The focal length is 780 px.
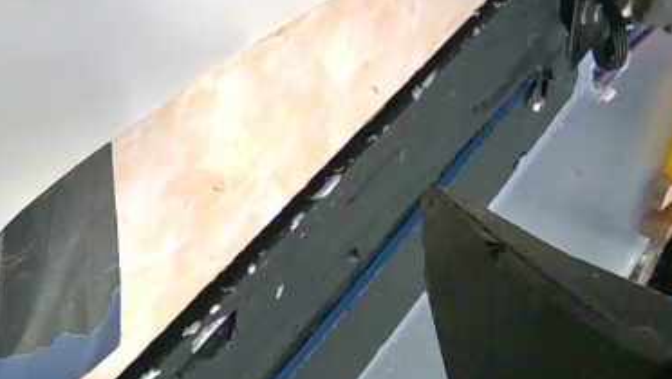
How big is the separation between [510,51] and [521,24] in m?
0.013

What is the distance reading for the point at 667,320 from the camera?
0.313ft

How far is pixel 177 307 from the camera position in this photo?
22.7 centimetres

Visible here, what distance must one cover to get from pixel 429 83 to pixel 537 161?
0.171 meters

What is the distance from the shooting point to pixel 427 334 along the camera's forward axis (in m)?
0.416

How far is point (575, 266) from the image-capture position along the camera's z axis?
0.114m

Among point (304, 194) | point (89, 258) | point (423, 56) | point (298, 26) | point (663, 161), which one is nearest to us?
point (89, 258)

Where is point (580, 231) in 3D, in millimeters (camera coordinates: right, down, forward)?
(179, 30, 632)

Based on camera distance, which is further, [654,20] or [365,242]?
[365,242]

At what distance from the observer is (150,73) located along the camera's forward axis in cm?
15.4

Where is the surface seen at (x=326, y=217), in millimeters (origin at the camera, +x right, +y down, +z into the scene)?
(-5, 10, 282)

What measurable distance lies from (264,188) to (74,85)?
0.341 feet

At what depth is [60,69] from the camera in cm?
14.0

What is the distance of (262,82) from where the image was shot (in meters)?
0.218

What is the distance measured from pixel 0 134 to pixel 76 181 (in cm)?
3.2

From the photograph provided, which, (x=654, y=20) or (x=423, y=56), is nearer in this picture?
(x=654, y=20)

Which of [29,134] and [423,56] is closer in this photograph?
[29,134]

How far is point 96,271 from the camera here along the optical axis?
7.42 inches

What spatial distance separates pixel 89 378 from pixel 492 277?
0.126m

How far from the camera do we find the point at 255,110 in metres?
0.221

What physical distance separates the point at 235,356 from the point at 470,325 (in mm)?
150

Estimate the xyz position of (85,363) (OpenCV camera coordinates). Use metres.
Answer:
(-0.065, 0.045, 0.200)

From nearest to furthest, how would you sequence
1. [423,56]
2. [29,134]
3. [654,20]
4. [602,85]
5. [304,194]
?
[654,20] → [29,134] → [304,194] → [423,56] → [602,85]
